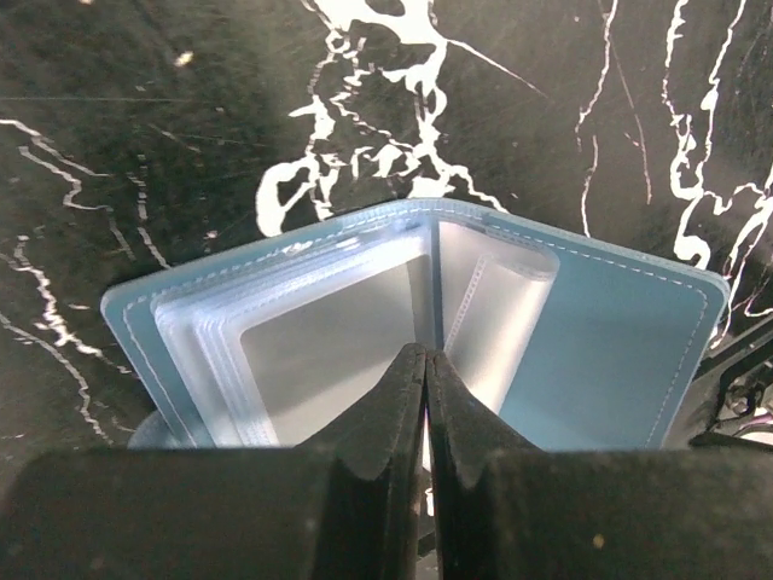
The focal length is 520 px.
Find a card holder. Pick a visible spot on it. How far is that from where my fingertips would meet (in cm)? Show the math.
Where the fingertips would meet: pixel (423, 357), depth ~ 14.9 cm
Card holder: pixel (629, 351), depth ~ 13.2 cm
Forward = object depth - fingertip depth = 13.2 - 14.9 = -1.7 cm
Right of the fingertips ~ 5.3 cm
Down from the fingertips ~ -0.4 cm
Distance = sqrt(forward**2 + right**2 + down**2) = sqrt((-1.7)**2 + 5.3**2 + (-0.4)**2) = 5.6 cm
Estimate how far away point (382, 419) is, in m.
0.091
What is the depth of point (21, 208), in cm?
10.1
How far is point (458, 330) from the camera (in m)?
0.157
